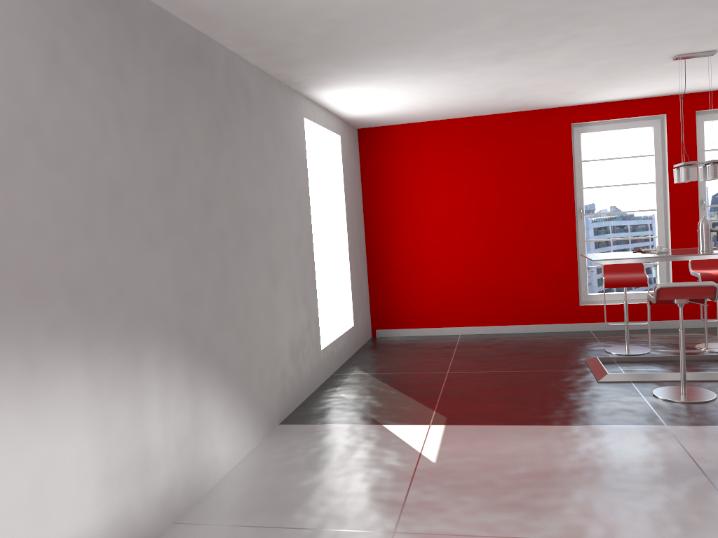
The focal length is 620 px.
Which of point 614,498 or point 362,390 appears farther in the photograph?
point 362,390

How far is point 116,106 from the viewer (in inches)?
110

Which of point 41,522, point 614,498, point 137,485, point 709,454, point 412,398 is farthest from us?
point 412,398

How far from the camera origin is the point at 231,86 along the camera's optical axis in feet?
13.2

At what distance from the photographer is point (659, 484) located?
10.3 ft

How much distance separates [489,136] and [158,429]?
217 inches

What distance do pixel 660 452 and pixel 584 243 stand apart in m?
4.10

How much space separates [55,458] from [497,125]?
617 cm

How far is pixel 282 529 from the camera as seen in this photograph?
9.62 ft

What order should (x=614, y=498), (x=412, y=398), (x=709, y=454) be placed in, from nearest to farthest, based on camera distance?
(x=614, y=498), (x=709, y=454), (x=412, y=398)

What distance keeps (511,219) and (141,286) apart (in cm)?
529

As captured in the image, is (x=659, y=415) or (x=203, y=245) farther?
(x=659, y=415)

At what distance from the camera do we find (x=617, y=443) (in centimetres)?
372

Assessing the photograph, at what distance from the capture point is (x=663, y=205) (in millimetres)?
7063

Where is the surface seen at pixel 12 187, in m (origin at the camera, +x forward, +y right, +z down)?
(2.17, -1.21, -0.28)

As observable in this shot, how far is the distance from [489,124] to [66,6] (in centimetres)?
556

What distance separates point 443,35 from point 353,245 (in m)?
3.35

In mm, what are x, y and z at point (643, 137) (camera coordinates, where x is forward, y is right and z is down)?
(7068, 3232, -1494)

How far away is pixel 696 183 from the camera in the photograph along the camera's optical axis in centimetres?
687

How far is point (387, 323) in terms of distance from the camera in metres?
7.77

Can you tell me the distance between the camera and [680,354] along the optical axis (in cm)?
453

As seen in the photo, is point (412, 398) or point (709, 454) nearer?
point (709, 454)

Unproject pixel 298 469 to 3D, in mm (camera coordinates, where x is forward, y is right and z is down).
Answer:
(3650, -356, 1179)
